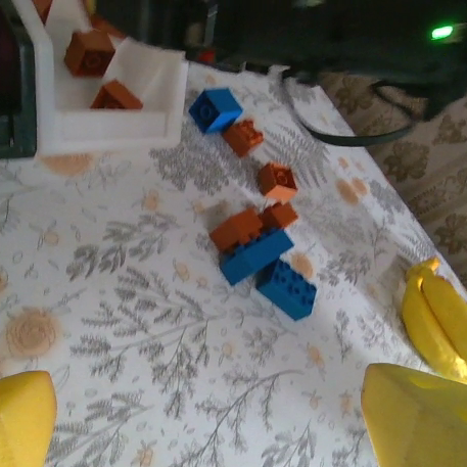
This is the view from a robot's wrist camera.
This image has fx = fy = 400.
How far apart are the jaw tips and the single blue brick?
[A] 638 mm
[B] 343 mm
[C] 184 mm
B
